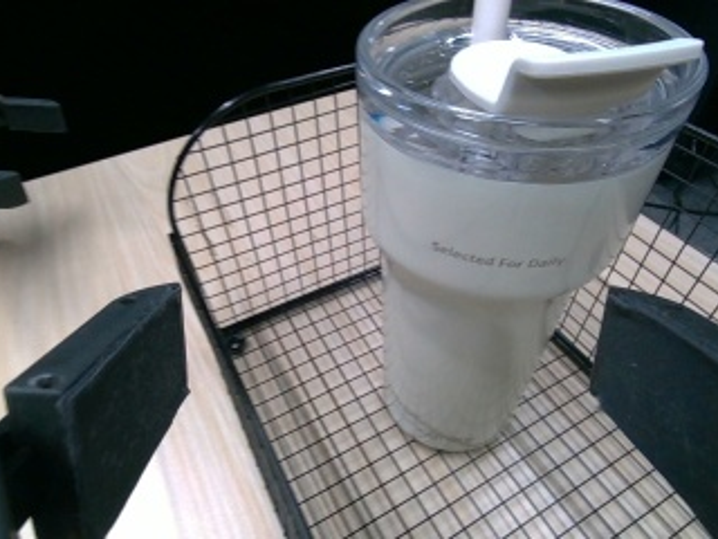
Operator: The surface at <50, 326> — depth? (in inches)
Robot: 13.6 in.
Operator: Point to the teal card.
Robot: The camera can't see the teal card from here.
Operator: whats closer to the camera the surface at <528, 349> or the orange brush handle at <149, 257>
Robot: I don't see an orange brush handle.
